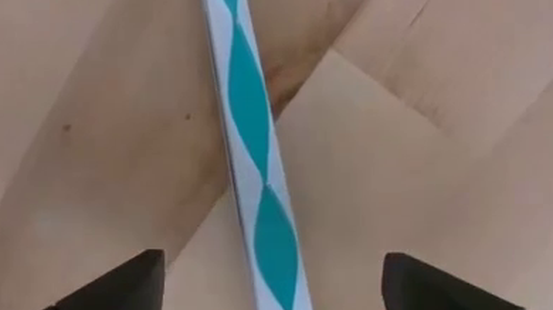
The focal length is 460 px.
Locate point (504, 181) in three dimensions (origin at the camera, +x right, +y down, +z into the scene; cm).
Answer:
(5.6, 0.7, 11.9)

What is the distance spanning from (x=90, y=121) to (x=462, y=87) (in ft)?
0.29

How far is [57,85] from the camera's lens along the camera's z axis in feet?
0.35

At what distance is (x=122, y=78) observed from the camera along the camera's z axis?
0.351ft

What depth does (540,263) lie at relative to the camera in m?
0.12

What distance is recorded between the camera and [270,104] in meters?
0.11

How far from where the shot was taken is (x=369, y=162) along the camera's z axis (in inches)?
4.54

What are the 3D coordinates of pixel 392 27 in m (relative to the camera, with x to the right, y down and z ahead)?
(0.026, -0.028, 0.108)

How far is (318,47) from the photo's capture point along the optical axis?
4.26 inches

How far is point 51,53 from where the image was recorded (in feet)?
0.34

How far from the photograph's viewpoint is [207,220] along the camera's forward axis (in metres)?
0.12

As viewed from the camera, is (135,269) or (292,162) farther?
(292,162)

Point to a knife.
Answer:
(253,157)

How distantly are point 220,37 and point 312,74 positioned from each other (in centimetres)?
2.4

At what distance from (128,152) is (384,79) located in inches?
2.51

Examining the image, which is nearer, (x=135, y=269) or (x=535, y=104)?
(x=135, y=269)

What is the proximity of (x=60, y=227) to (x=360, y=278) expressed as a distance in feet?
0.27
